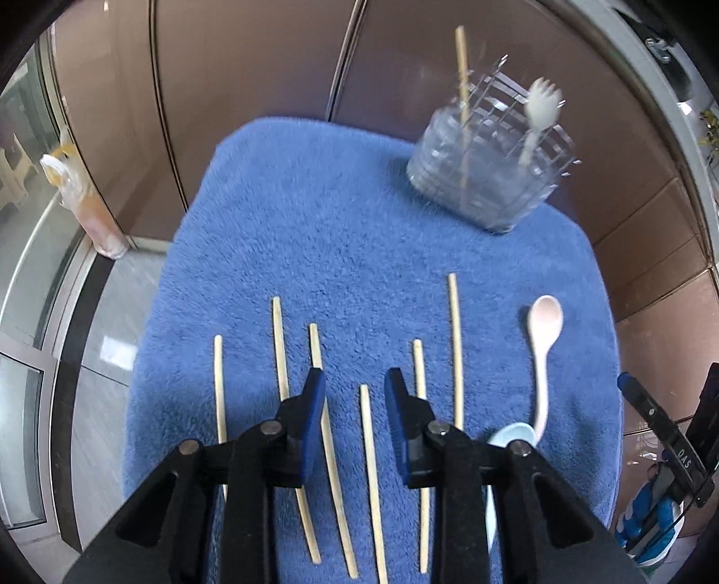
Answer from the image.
> How far away from the viewer does the blue towel at x=337, y=234 sit in inches?
approximately 8.8 inches
> Which is at less depth: point x=404, y=458 or point x=427, y=251?
point x=404, y=458
> In this picture, how far from the camera is point x=174, y=247 in inches?
approximately 7.3 inches
> What's the 3D distance the blue towel at x=337, y=234 to point x=373, y=102 in inches?
approximately 7.5 inches
> Depth estimate for point x=175, y=318, please. Report lengths in inches.
approximately 6.5 inches
> How far back from the lens is point x=373, y=102 in inches?
approximately 10.4 inches
> What's the camera's distance to point x=313, y=93 in inches?
approximately 10.1 inches
> Camera-to-point x=525, y=242 range in inches?
approximately 11.4 inches
